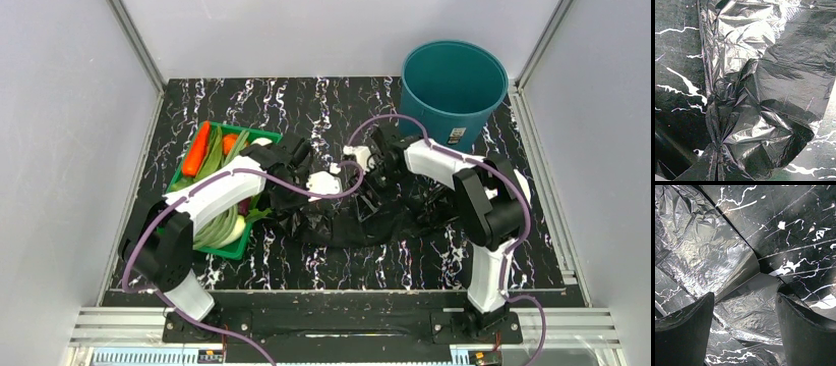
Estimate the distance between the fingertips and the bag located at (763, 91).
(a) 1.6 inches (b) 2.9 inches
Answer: b
